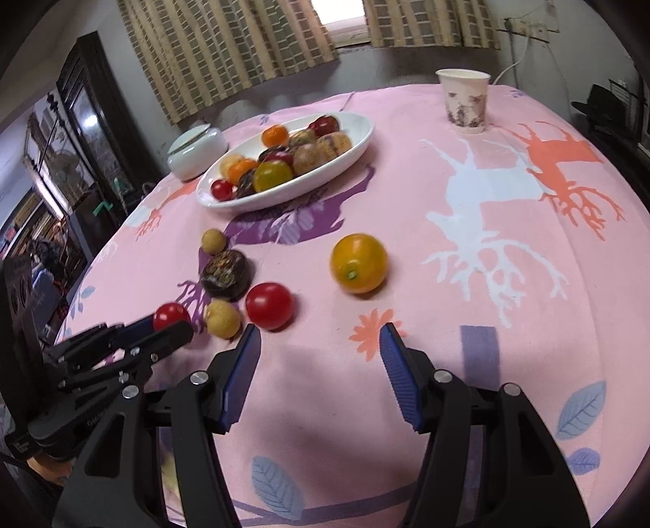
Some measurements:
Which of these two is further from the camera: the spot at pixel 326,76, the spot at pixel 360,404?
The spot at pixel 326,76
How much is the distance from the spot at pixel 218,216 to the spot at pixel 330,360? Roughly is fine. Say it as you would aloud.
Twenty-four centimetres
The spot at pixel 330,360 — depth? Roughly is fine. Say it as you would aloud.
Fourteen centimetres
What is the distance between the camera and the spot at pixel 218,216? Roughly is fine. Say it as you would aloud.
Twenty-nine centimetres
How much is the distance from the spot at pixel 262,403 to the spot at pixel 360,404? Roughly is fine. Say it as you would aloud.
Six centimetres
